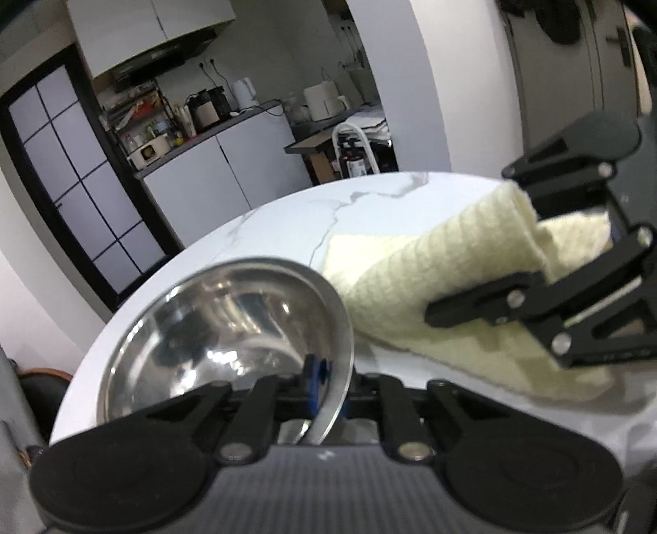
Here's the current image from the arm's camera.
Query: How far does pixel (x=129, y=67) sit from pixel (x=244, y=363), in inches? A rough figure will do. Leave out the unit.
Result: 81
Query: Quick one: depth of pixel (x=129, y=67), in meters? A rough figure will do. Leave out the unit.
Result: 1.17
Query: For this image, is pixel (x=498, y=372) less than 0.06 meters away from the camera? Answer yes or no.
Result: No
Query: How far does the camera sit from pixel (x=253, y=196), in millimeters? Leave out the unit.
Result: 1902
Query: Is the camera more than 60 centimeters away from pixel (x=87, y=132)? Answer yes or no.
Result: Yes
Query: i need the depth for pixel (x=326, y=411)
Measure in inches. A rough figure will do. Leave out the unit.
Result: 4
